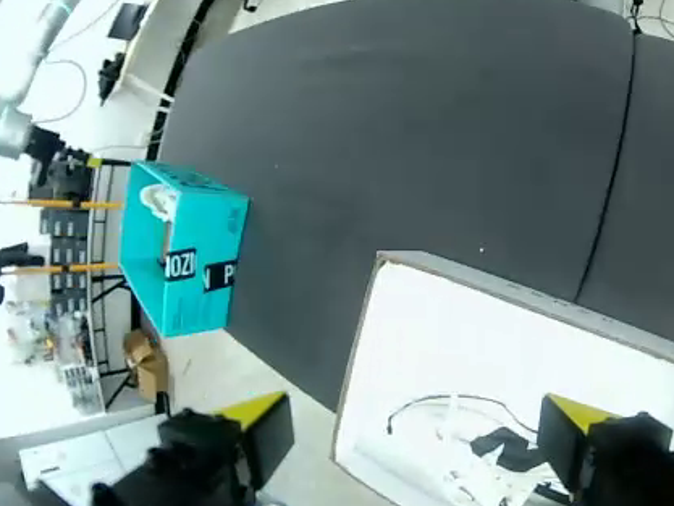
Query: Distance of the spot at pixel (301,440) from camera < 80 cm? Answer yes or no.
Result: No
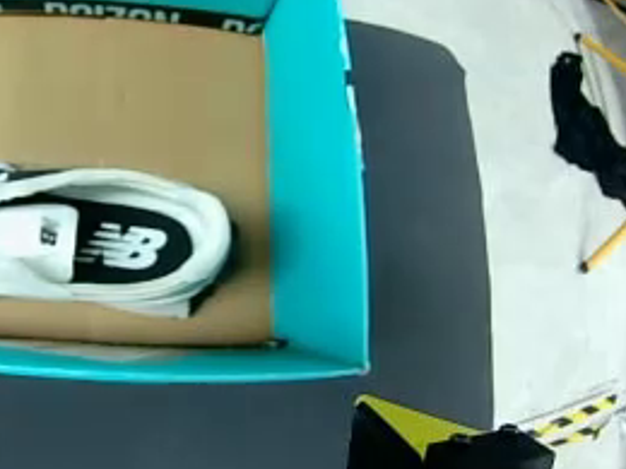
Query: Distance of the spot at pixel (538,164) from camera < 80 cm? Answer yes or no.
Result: No
